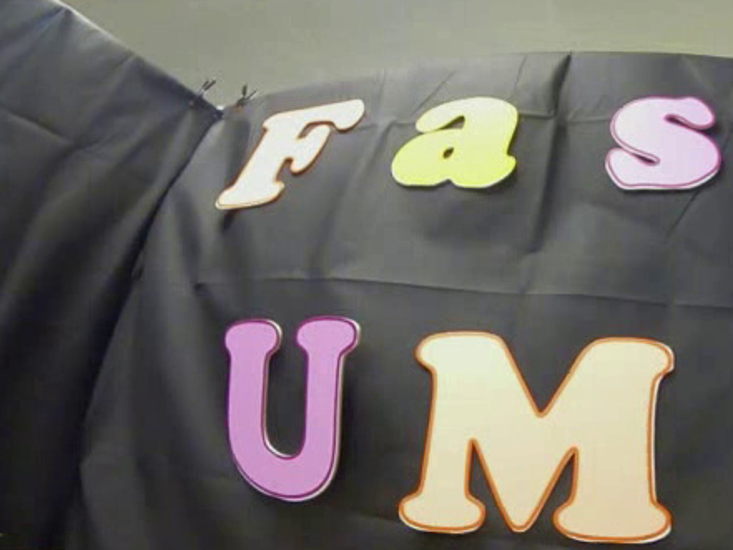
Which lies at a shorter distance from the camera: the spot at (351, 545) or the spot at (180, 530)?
the spot at (351, 545)
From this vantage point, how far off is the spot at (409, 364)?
about 0.776 metres
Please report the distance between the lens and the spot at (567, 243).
about 0.798 metres
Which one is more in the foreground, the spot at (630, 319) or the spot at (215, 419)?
the spot at (630, 319)
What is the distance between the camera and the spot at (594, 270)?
about 0.749 metres
